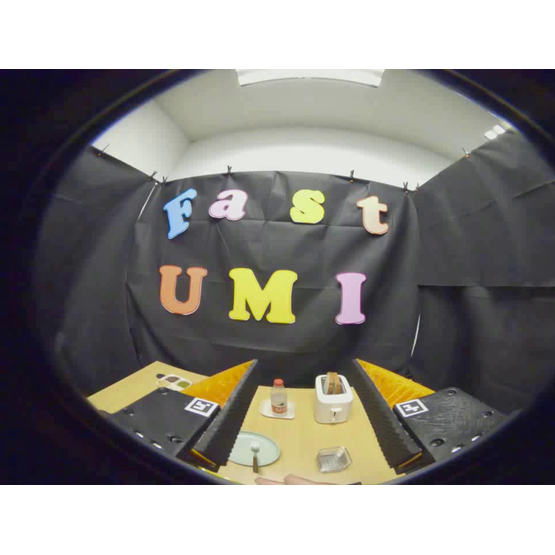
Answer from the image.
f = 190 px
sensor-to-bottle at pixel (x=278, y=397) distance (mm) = 519
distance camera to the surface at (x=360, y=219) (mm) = 976
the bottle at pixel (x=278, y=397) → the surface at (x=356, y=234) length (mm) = 994
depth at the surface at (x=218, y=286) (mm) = 1007
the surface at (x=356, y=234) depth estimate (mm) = 963
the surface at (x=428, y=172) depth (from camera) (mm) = 928
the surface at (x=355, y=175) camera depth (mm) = 1010
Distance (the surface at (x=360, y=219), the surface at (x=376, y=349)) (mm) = 880
